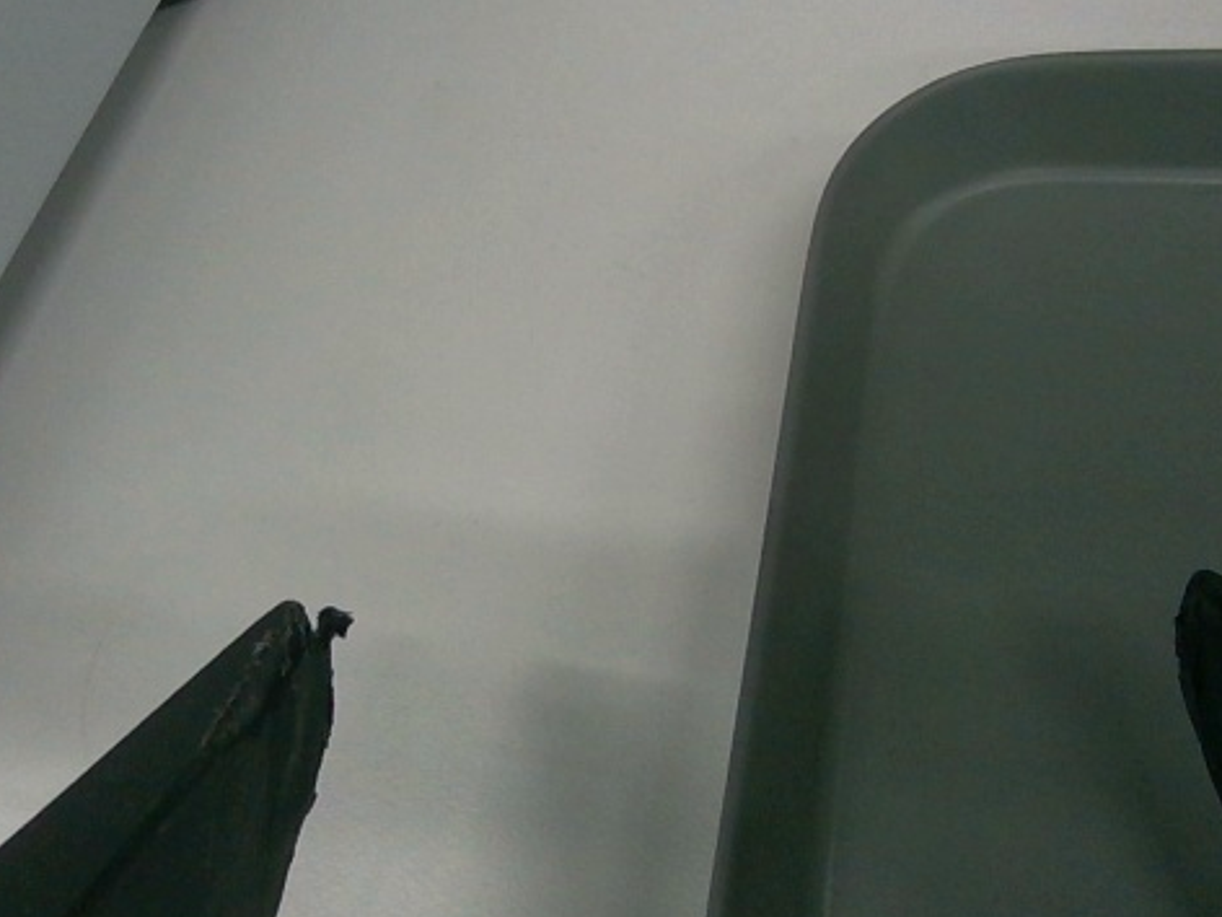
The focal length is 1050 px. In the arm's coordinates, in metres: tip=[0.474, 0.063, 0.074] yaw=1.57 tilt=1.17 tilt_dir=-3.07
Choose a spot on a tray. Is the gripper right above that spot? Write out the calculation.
Tray: at (1124, 343)
Where the gripper would land: (766, 714)
Error right in the picture: about 0.055 m
Error up in the picture: about 0.050 m
Picture right, in the arm's axes = (cos(yaw), sin(yaw)) = (cos(1.57), sin(1.57)) = (0.001, 1.000)
Picture up, in the arm's axes = (-sin(yaw), cos(yaw)) = (-1.000, 0.001)
Move = error right * picture right + error up * picture up = 0.055 * (0.001, 1.000) + 0.050 * (-1.000, 0.001) = (-0.050, 0.055) m
Target = tip + move = (0.474, 0.063) + (-0.050, 0.055) = (0.424, 0.118) m
Length of the move = sqrt((-0.050)^2 + 0.055^2) = 0.074 m
Lined up (within 0.02 m)? 0.074 >= 0.02, so no
